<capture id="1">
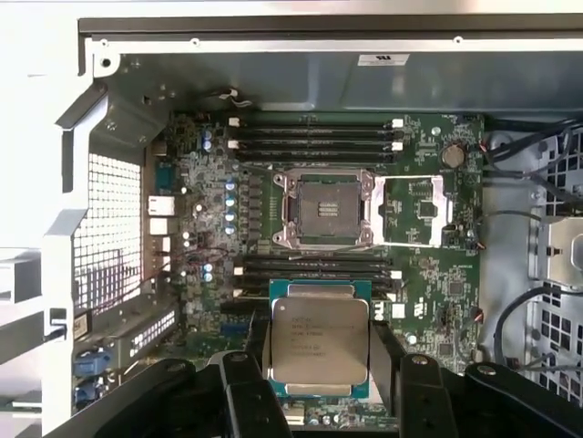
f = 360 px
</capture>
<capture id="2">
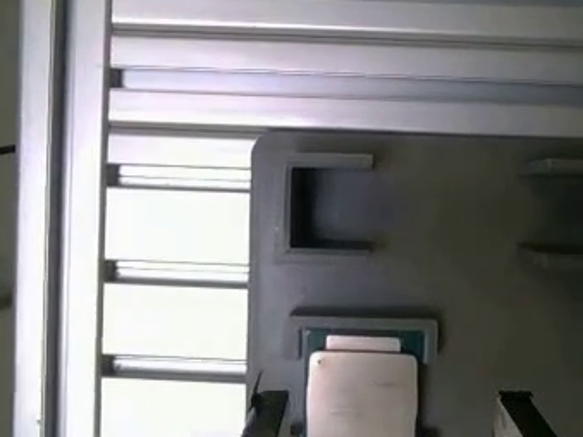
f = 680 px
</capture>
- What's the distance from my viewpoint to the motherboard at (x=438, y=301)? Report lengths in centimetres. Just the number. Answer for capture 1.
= 33.9
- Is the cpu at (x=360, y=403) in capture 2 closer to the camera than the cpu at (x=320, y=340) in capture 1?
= no
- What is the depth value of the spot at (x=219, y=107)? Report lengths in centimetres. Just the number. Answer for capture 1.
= 32.9
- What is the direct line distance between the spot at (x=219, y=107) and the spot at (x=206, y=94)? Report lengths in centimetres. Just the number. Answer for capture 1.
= 3.7
